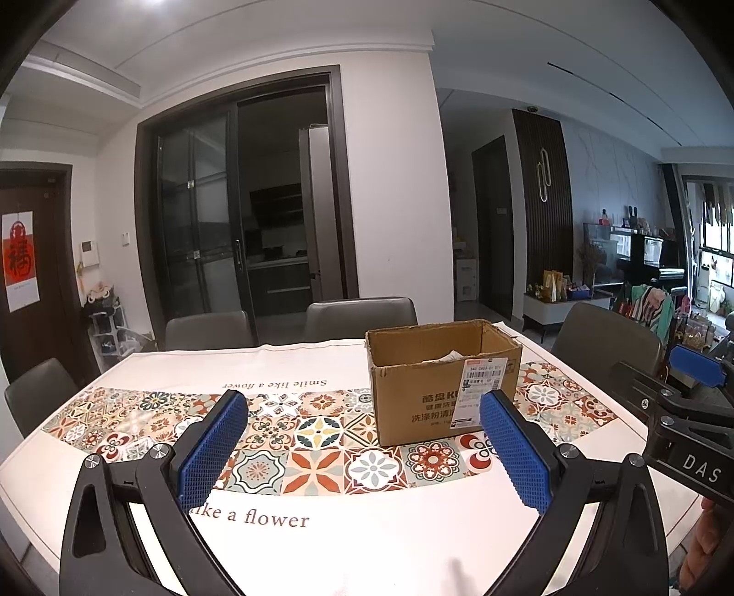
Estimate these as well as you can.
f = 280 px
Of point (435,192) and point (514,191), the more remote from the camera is point (514,191).
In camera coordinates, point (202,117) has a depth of 140 centimeters.
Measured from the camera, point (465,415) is 41 centimeters away.
